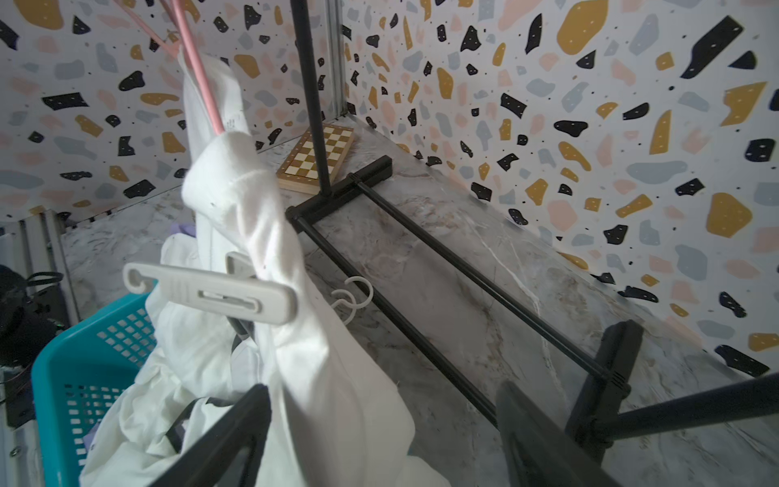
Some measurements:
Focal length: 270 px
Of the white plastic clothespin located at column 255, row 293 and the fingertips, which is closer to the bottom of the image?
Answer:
the fingertips
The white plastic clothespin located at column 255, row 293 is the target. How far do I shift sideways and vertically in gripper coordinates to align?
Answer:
left: 45 millimeters, up: 30 millimeters
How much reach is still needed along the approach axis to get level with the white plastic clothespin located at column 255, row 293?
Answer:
roughly 15 millimeters
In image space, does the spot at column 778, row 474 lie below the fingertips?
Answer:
yes
